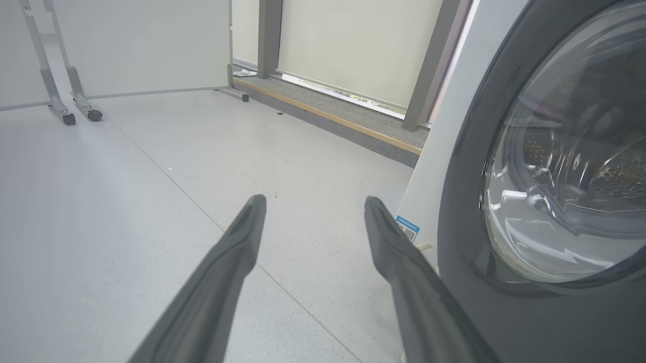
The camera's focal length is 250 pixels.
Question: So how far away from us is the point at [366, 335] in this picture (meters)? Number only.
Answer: 0.548

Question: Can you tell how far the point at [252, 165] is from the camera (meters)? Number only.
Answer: 1.114

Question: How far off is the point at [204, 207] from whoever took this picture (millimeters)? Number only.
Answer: 842

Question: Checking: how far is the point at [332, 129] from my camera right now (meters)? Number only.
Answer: 1.534

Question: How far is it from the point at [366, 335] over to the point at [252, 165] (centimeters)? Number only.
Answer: 80.4

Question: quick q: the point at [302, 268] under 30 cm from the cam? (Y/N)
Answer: N.

